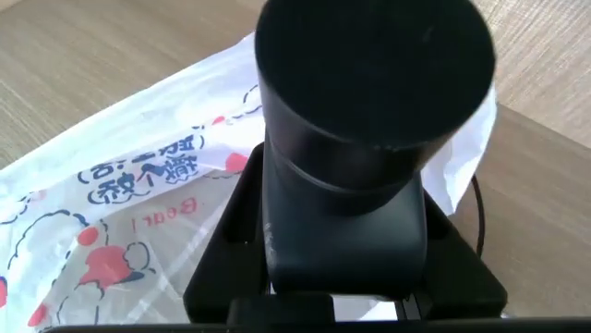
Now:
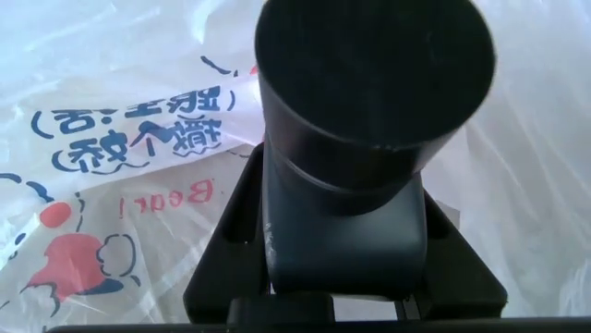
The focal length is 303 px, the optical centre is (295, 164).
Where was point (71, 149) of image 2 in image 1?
[99, 188]
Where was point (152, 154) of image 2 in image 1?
[152, 185]
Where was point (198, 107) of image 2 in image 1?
[179, 149]
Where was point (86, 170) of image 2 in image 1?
[108, 202]
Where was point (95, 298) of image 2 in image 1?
[128, 284]
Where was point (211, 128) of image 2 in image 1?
[190, 162]
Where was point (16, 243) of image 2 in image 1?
[66, 258]
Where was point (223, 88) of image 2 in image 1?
[195, 135]
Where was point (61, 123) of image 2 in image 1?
[94, 173]
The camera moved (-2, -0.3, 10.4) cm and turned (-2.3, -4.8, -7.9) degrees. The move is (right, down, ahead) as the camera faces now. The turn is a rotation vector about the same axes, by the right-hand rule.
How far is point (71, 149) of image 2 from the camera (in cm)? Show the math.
Match in image 1: (99, 188)
Lens distortion: small
Corrected for the turn = (99, 188) rotated by (2.3, 4.8, 7.9) degrees = (133, 151)
Parallax in x = 133 - 71 = 62 px
Pixels from centre = 133 - 295 = -162 px
Depth = (focal length × move right - pixels from centre × move ahead) / parallax = (303 × (-2) - (-162) × 10.4) / 62 = (-606 - (-1684.8)) / 62 = 1078.8 / 62 = 17.4 cm
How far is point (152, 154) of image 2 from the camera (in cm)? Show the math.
Match in image 1: (152, 185)
Lens distortion: small
Corrected for the turn = (152, 185) rotated by (2.3, 4.8, 7.9) degrees = (181, 155)
Parallax in x = 181 - 152 = 29 px
Pixels from centre = 181 - 295 = -114 px
Depth = (focal length × move right - pixels from centre × move ahead) / parallax = (303 × (-2) - (-114) × 10.4) / 29 = (-606 - (-1185.6)) / 29 = 579.6 / 29 = 20.0 cm
